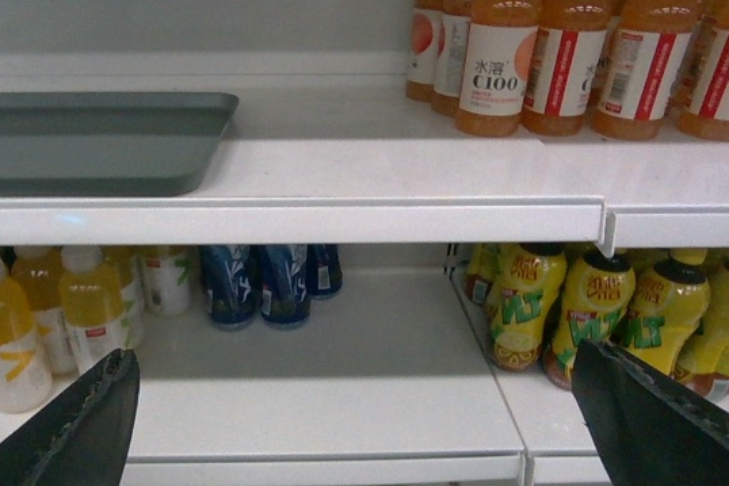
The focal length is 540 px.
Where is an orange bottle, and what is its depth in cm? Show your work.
Position in the image: (507, 6)
Endpoints: (471, 16), (535, 27)
Size in the image = sqrt((535 - 471)^2 + (27 - 16)^2) = 65 px
Real size: about 5.9 cm
Distance = focal length * real size / size in the image = 540 * 5.9 / 65 = 49.0 cm
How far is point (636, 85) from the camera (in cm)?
52.6
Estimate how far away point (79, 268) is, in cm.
57.0
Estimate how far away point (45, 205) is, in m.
0.406
